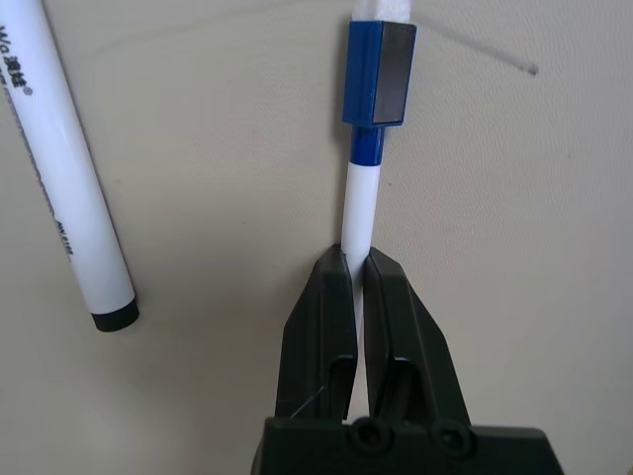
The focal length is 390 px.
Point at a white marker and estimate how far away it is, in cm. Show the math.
Position in the image: (36, 88)
Opposite edges: (37, 172), (89, 155)
Span in the image = sqrt((89 - 37)**2 + (172 - 155)**2) = 55 px
Actual span ~ 1.5 cm
Distance = focal length * actual span / span in the image = 390 * 1.5 / 55 = 10.6 cm
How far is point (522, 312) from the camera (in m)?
0.140
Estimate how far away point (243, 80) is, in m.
0.108
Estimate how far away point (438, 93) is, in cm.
11.0
